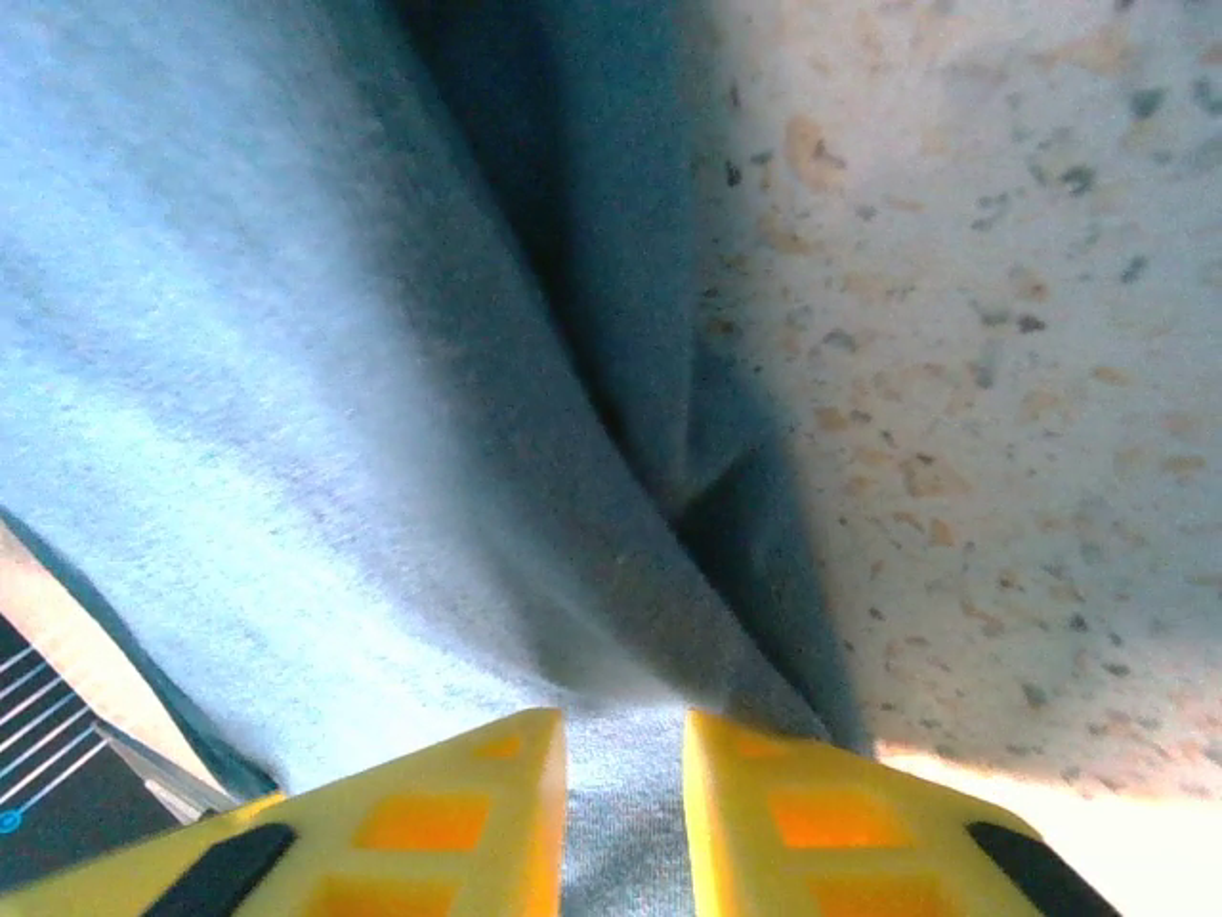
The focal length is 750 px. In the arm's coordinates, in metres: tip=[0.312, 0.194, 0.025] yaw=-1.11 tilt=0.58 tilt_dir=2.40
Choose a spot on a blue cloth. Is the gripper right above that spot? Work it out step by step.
Blue cloth: at (346, 262)
Going straight down, the gripper lands at: (644, 715)
Gap right in the image: about -0.031 m
Gap up in the image: about 0.056 m
Image right, in the arm's axes = (cos(yaw), sin(yaw)) = (cos(-1.11), sin(-1.11)) = (0.445, -0.896)
Image up, in the arm's axes = (-sin(yaw), cos(yaw)) = (0.896, 0.445)
Move = gap right * image right + gap up * image up = -0.031 * (0.445, -0.896) + 0.056 * (0.896, 0.445) = (0.036, 0.053) m
Target = tip + move = (0.312, 0.194) + (0.036, 0.053) = (0.348, 0.247) m
Distance to move = sqrt(0.036^2 + 0.053^2) = 0.064 m
Lined up (within 0.02 m)? 0.064 >= 0.02, so no
